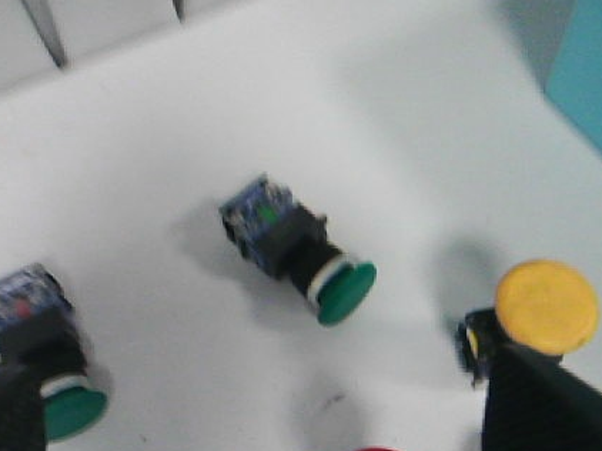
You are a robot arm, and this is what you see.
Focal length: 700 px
| sensor-to-spot at pixel (x=244, y=236) distance (cm) | 32.0 |
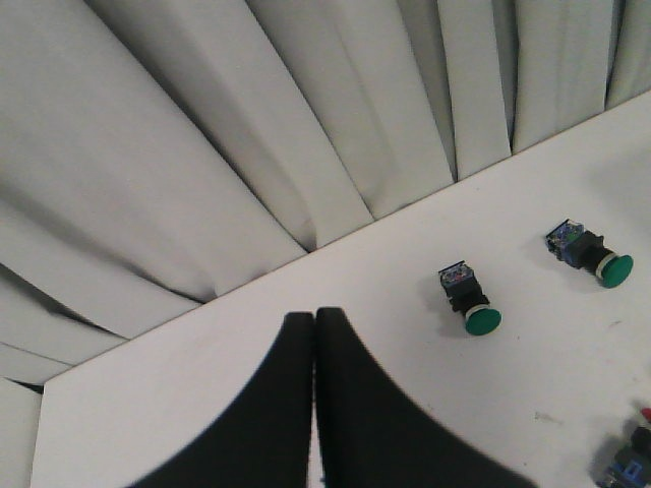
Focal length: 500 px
| sensor-to-spot at pixel (x=267, y=74) distance (cm) | 43.2 |
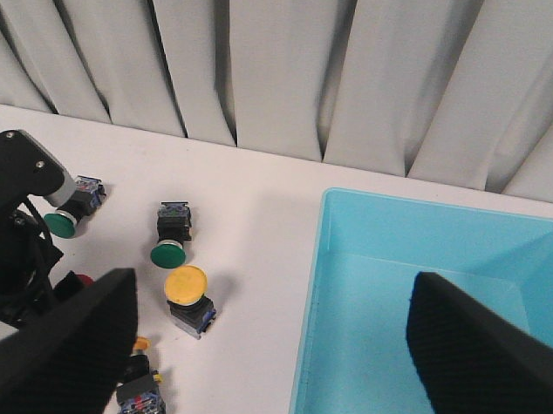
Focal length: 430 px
| sensor-to-spot at pixel (x=447, y=402) distance (cm) | 9.5 |
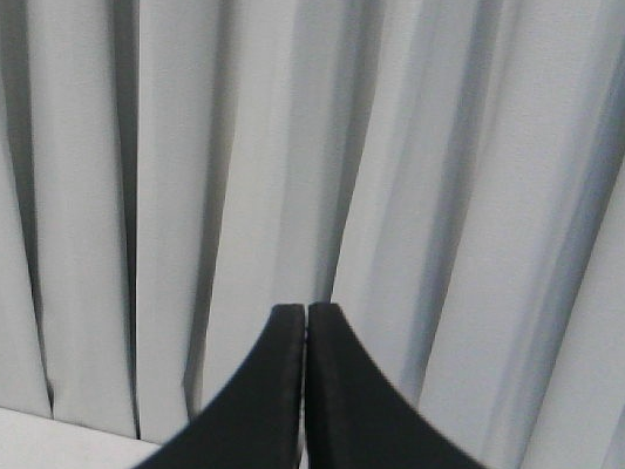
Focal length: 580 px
| sensor-to-spot at pixel (x=351, y=402) distance (cm) | 7.8 |
